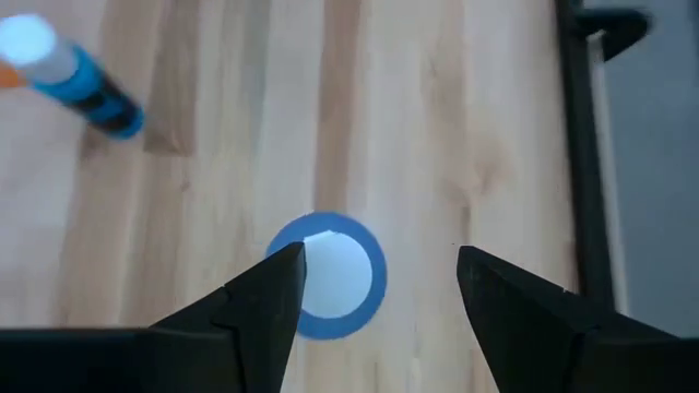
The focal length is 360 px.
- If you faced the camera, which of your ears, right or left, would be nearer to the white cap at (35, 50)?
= right
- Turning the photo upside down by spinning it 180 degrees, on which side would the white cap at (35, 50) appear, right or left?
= right
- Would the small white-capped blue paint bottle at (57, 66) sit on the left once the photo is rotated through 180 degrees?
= no
